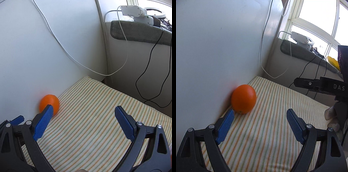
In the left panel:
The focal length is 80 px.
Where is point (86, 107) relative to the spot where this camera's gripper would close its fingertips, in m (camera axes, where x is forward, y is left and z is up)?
(0.100, -0.004, -0.031)

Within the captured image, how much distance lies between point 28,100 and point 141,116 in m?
0.33

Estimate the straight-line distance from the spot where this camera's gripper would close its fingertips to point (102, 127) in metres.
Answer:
0.10

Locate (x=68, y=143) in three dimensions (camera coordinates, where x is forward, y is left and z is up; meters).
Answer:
(0.166, 0.044, -0.146)

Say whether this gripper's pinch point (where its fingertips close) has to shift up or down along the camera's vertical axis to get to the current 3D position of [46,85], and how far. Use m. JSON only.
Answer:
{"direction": "up", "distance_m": 0.034}

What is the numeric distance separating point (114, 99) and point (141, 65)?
0.17 metres

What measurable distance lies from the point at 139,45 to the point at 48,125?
399 mm

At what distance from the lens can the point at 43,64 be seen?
0.20 meters

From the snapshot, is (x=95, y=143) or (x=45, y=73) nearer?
(x=95, y=143)

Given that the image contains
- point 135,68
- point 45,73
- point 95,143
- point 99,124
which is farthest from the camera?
point 135,68

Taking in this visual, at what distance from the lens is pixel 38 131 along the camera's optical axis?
6.3 centimetres

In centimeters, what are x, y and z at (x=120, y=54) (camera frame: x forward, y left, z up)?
(30.1, -14.5, 13.0)

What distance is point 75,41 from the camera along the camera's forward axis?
240 millimetres

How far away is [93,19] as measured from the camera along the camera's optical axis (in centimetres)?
24.3

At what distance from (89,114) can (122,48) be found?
0.889ft

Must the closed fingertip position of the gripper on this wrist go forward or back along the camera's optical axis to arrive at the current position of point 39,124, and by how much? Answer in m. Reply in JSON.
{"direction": "back", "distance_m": 0.062}

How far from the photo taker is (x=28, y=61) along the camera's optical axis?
16.4 centimetres

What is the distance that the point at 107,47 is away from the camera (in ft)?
1.08

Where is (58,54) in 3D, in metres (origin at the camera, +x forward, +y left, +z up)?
(0.219, 0.082, 0.095)

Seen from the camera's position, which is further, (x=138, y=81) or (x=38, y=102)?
(x=138, y=81)

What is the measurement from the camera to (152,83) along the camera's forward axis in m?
0.24

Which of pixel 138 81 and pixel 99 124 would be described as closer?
pixel 99 124

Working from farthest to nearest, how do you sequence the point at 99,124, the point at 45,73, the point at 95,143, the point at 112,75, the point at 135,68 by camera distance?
the point at 112,75 → the point at 135,68 → the point at 45,73 → the point at 99,124 → the point at 95,143

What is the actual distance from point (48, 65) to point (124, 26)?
29.1 cm

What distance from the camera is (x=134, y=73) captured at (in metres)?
0.29

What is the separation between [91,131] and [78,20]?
33.3cm

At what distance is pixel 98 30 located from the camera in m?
0.28
